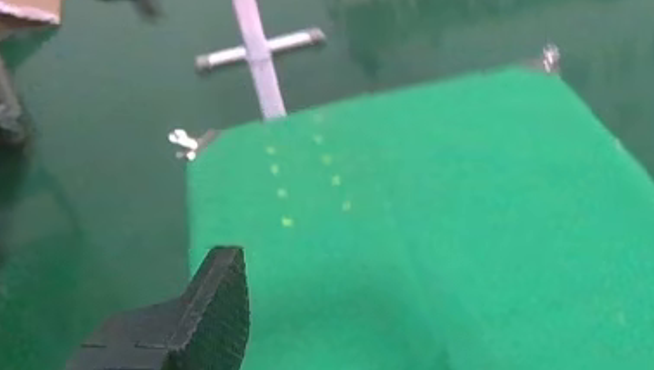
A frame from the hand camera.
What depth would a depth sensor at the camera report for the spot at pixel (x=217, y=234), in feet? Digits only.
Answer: 3.6
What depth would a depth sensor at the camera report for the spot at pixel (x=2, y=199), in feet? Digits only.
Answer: 9.8
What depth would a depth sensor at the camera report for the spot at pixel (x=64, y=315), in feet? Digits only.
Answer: 7.7
